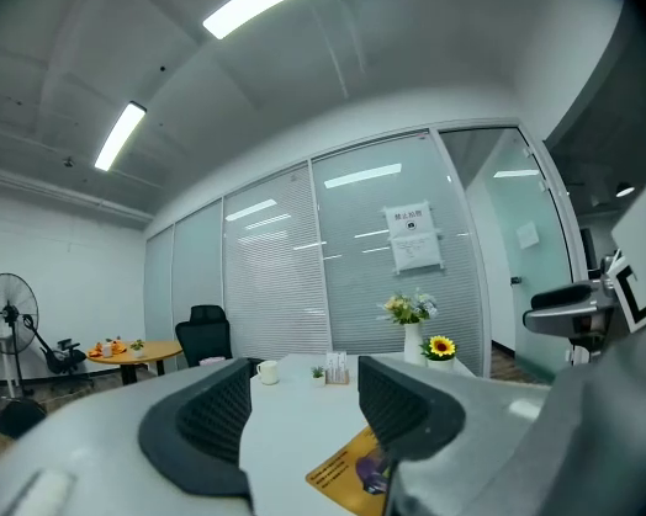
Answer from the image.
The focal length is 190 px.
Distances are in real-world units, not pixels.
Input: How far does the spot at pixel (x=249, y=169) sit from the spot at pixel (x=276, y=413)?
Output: 2.095 m
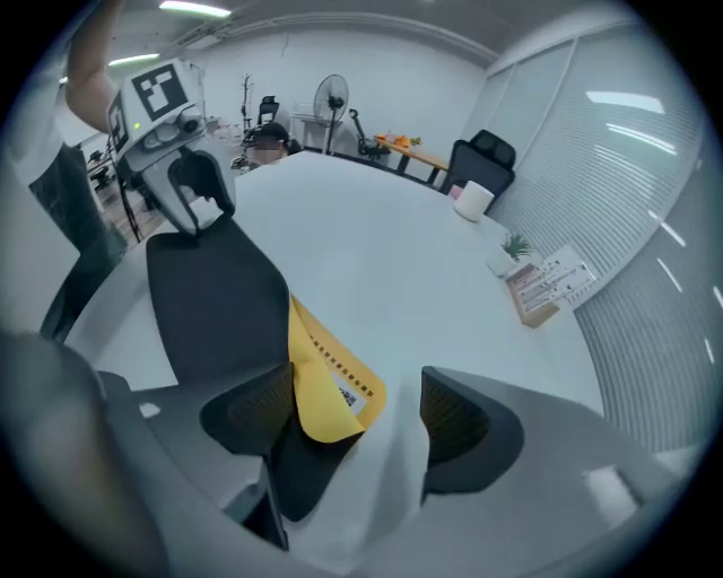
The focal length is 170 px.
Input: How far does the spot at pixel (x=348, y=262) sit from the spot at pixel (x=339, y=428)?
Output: 0.158 m
